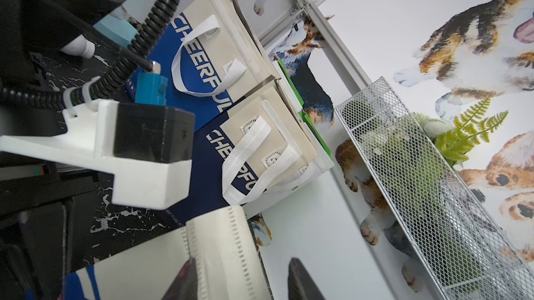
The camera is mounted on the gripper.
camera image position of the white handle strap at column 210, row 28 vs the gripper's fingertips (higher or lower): higher
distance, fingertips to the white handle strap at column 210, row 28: 39.6 centimetres
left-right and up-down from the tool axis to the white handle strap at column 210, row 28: left: 6.3 centimetres, up: 5.9 centimetres
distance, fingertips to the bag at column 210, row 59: 38.6 centimetres
